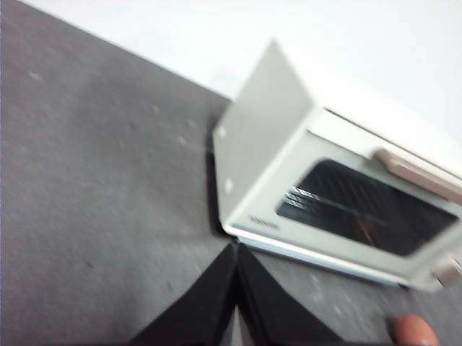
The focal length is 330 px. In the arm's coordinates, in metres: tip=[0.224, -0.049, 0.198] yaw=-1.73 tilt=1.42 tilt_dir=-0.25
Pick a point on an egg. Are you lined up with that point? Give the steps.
Egg: at (414, 330)
Going straight down, the gripper lands: below the picture
Gap right in the picture ≈ 0.325 m
Gap up in the picture ≈ 0.157 m
Picture right, in the arm's axes = (cos(yaw), sin(yaw)) = (cos(-1.73), sin(-1.73)) = (-0.159, -0.987)
Picture up, in the arm's axes = (-sin(yaw), cos(yaw)) = (0.987, -0.159)
Move = gap right × picture right + gap up × picture up = 0.325 × (-0.159, -0.987) + 0.157 × (0.987, -0.159) = (0.103, -0.346) m
Goal = tip + move = (0.224, -0.049) + (0.103, -0.346) = (0.327, -0.395) m
Length of the move = √(0.103² + (-0.346)²) = 0.361 m
Lined up (within 0.02 m)? 0.361 ≥ 0.02, so no
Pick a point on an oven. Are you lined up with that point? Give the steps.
Oven: at (304, 174)
Going straight down, the gripper lands: below the picture
Gap right in the picture ≈ 0.095 m
Gap up in the picture ≈ 0.188 m
Picture right, in the arm's axes = (cos(yaw), sin(yaw)) = (cos(-1.73), sin(-1.73)) = (-0.159, -0.987)
Picture up, in the arm's axes = (-sin(yaw), cos(yaw)) = (0.987, -0.159)
Move = gap right × picture right + gap up × picture up = 0.095 × (-0.159, -0.987) + 0.188 × (0.987, -0.159) = (0.170, -0.124) m
Goal = tip + move = (0.224, -0.049) + (0.170, -0.124) = (0.394, -0.173) m
Length of the move = √(0.170² + (-0.124)²) = 0.210 m
Lined up (within 0.02 m)? 0.210 ≥ 0.02, so no
